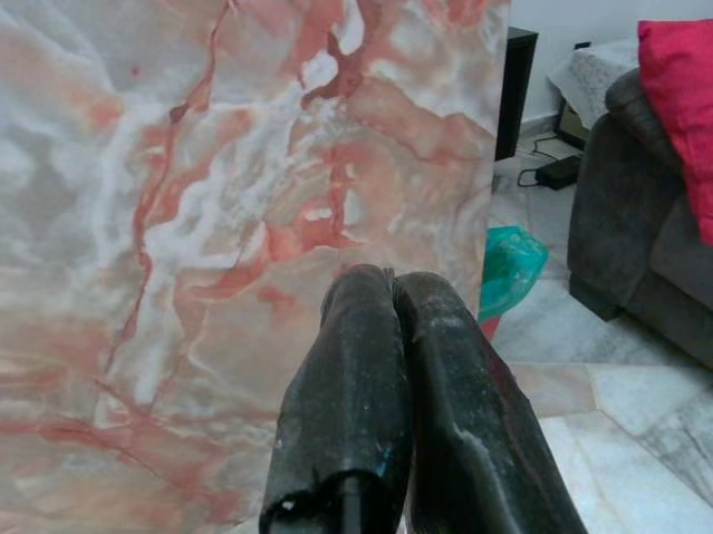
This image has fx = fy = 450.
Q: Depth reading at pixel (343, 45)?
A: It's about 31 cm away.
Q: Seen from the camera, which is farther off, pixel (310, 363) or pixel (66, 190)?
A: The more distant is pixel (66, 190).
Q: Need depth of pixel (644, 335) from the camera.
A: Close to 103 cm.
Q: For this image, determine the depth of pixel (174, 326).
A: The camera is 38 cm from pixel (174, 326).
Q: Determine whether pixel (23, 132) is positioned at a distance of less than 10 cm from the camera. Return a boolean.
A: False
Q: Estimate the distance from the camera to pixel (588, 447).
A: It's 87 cm away.
